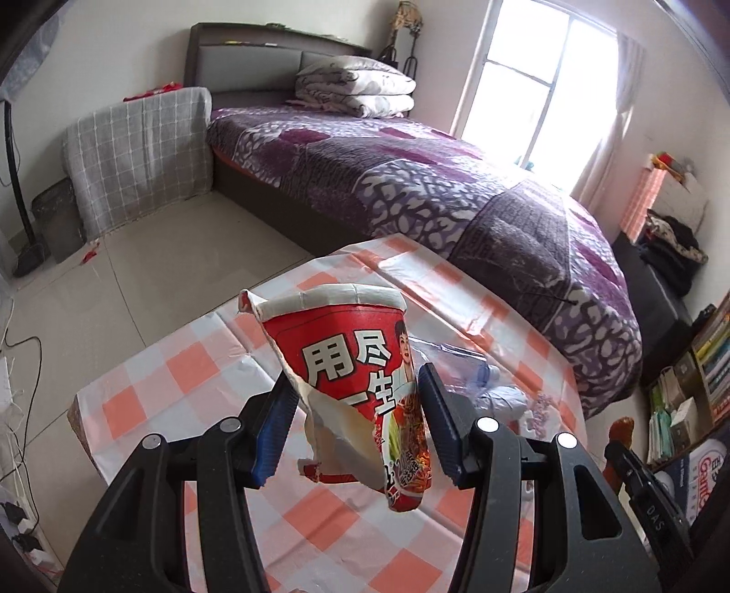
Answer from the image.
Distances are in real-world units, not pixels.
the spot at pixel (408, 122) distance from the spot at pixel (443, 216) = 152.3 centimetres
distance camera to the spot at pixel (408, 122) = 165.7 centimetres
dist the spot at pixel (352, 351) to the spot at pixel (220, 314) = 33.3 centimetres
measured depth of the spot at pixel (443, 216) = 57.9 centimetres
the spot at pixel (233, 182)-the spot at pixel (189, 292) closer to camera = The spot at pixel (189, 292)
